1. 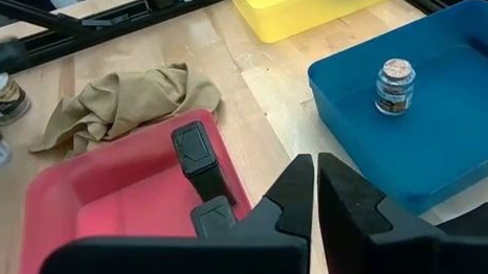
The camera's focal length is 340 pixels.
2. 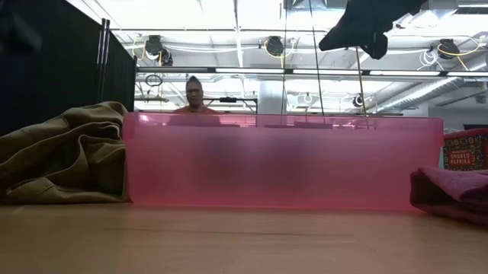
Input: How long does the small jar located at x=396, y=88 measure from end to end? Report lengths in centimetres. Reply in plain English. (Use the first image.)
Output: About 6.6 cm.
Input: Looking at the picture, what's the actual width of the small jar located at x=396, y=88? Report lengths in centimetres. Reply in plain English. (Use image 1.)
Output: 3.9 cm wide.
